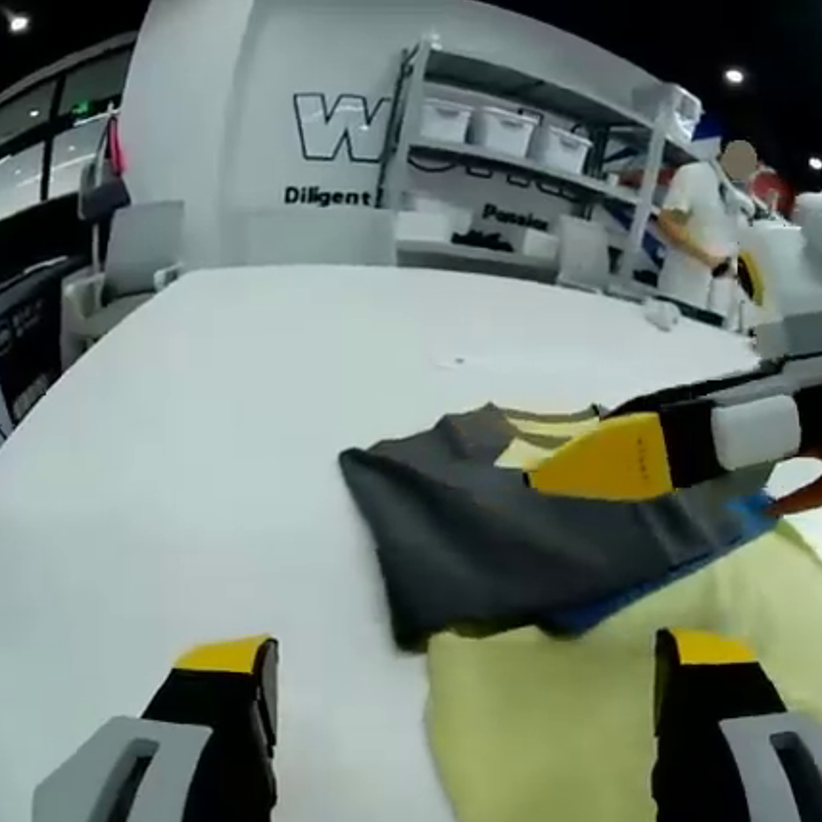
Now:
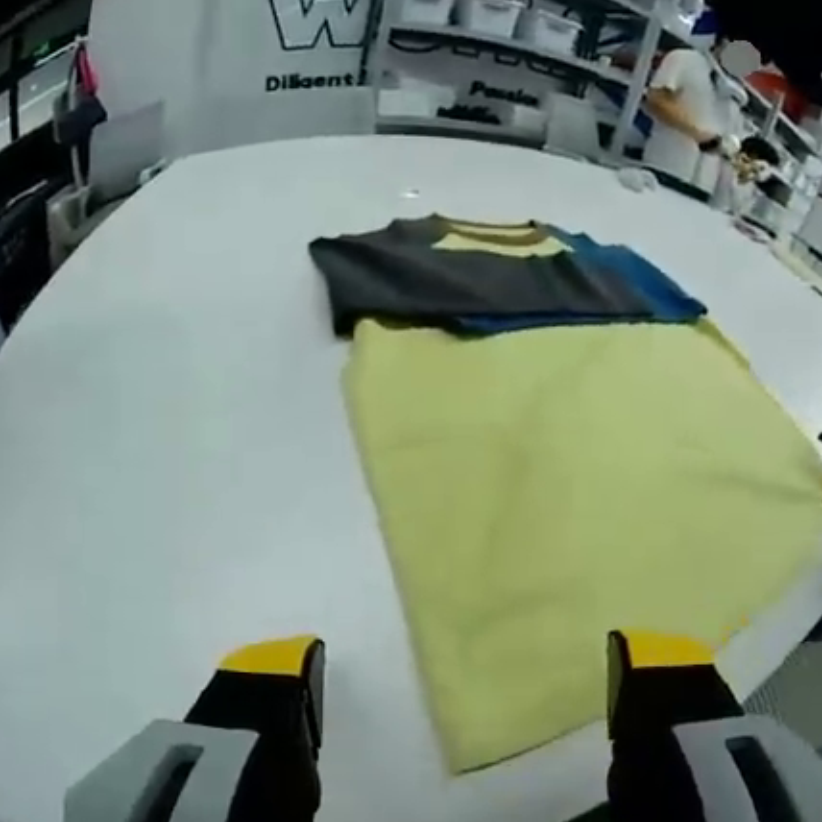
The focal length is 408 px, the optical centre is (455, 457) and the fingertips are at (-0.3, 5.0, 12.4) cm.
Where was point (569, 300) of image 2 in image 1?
[670, 550]
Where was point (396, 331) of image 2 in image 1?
[481, 640]
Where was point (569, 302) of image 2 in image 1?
[670, 553]
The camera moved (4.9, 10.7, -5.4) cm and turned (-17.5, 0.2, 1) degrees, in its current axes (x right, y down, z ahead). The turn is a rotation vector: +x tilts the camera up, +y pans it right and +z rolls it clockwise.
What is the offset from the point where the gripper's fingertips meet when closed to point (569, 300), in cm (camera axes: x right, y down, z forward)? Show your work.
Same point in image 1: (670, 550)
Lens distortion: too large to triangulate
Depth by eye ≈ 30.4 cm
Right of the camera ≈ 9.2 cm
Down from the camera ≈ -12.7 cm
Offset = (right, down, depth) - fingertips = (9.2, -12.7, 30.4) - (-0.3, 5.0, 12.4) = (9.5, -17.7, 18.0) cm
Between the fingers? no
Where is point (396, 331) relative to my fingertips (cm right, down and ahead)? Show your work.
Same point in image 1: (481, 640)
Lens distortion: too large to triangulate
Depth by eye ≈ 24.3 cm
Right of the camera ≈ -3.6 cm
Down from the camera ≈ -7.8 cm
Offset = (right, down, depth) - fingertips = (-3.6, -7.8, 24.3) - (-0.3, 5.0, 12.4) = (-3.3, -12.8, 11.9) cm
Between the fingers? no
